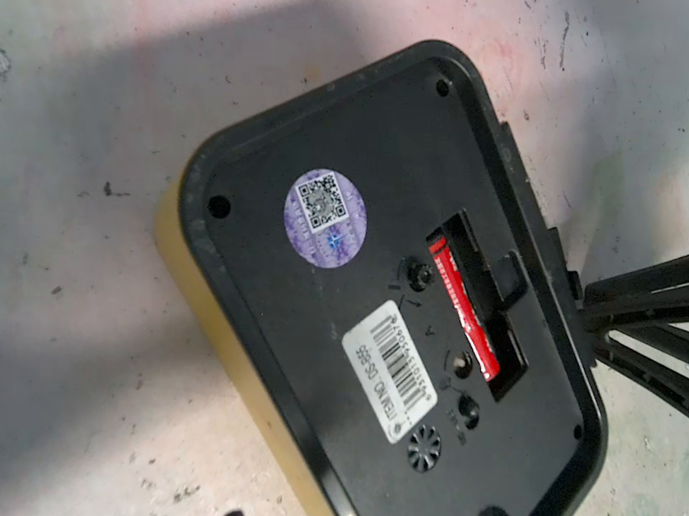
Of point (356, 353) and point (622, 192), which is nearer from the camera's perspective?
point (356, 353)

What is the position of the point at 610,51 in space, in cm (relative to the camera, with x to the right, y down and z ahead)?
(13.9, -10.1, 23.8)

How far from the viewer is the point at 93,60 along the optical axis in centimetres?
12.4

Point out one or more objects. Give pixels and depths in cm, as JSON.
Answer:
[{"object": "red battery", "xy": [461, 307], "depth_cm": 13.8}]

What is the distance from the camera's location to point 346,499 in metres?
0.113

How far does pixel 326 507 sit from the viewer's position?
113 mm

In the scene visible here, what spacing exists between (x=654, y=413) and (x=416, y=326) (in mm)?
198

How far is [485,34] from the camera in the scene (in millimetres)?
193

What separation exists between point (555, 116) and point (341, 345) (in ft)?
0.528

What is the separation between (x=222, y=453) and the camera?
137 mm

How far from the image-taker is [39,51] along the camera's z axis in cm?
11.8

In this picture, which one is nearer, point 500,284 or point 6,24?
point 6,24

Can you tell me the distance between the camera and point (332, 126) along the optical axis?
11.9 centimetres

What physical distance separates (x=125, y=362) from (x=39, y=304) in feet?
0.078

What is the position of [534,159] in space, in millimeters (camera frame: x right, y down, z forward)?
(85, -41, 206)

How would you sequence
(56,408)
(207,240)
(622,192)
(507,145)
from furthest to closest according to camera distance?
(622,192)
(507,145)
(56,408)
(207,240)

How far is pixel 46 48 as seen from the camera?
0.389 feet
